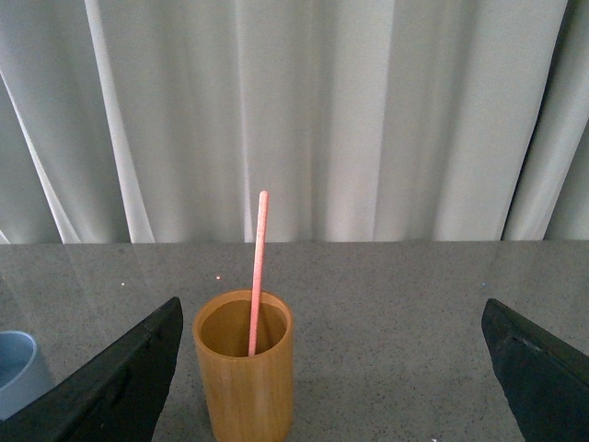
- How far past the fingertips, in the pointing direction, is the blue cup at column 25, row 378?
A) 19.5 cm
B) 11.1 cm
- B
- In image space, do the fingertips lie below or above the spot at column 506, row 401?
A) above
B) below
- A
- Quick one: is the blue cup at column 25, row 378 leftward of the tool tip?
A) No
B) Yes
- B
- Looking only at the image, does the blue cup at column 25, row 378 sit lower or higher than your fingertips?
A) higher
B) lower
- B
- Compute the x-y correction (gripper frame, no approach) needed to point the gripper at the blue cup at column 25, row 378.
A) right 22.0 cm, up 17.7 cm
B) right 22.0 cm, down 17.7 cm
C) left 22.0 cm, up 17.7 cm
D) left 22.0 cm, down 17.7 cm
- D
